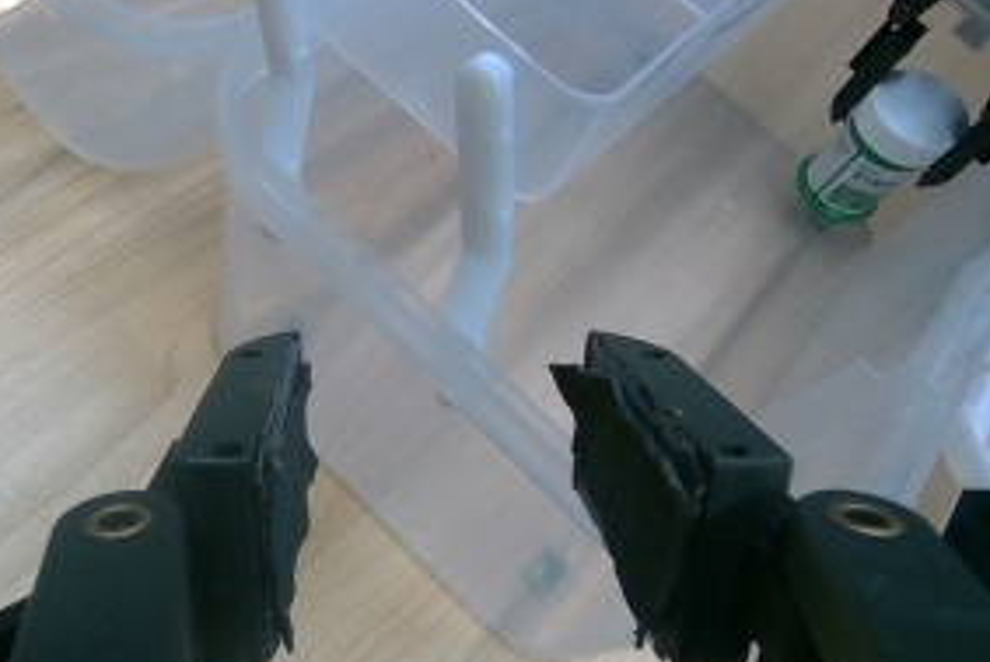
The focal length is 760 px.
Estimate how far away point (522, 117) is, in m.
0.138
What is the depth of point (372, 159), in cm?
31.4
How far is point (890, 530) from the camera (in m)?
0.071
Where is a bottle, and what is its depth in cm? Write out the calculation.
Position in the image: (904, 124)
Opposite edges: (848, 117), (907, 176)
Apparent size = sqrt((907 - 848)**2 + (176 - 117)**2) = 83 px
Actual size ~ 3.5 cm
Depth = focal length * actual size / apparent size = 760 * 3.5 / 83 = 32.0 cm
